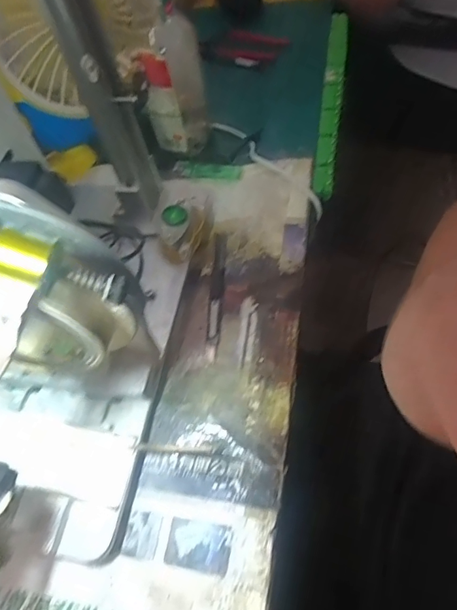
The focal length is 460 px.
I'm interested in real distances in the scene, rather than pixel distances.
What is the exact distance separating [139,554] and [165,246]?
0.247 metres

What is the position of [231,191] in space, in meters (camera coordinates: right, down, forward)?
(0.003, -0.120, 0.486)

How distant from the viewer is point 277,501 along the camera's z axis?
1.054ft

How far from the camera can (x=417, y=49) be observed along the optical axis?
0.819 m

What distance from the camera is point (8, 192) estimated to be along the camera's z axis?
0.226 metres

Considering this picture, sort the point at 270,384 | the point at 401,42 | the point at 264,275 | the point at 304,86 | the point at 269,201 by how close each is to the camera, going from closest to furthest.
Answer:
the point at 270,384 → the point at 264,275 → the point at 269,201 → the point at 304,86 → the point at 401,42

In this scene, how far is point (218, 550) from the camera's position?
311 mm

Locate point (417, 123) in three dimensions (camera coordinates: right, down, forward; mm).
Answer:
(406, -390, 987)

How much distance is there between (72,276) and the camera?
20.6 cm

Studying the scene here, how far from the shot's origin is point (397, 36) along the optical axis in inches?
31.54

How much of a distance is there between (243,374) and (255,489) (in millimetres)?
92

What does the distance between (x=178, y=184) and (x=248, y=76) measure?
23.8 centimetres

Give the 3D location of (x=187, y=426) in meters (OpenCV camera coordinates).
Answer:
(-0.032, 0.096, 0.359)

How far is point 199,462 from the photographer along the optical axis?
1.129ft

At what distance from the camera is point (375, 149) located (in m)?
1.075

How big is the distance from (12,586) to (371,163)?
1089 mm

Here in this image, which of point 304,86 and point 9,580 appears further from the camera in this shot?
point 304,86

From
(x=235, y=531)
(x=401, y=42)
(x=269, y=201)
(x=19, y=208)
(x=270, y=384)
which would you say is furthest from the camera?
(x=401, y=42)

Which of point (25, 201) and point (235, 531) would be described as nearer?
point (25, 201)

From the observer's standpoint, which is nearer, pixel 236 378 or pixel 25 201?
pixel 25 201

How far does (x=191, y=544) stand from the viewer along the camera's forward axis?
0.315 m

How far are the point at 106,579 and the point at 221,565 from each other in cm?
8.1

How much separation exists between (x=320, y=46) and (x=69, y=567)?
0.666m
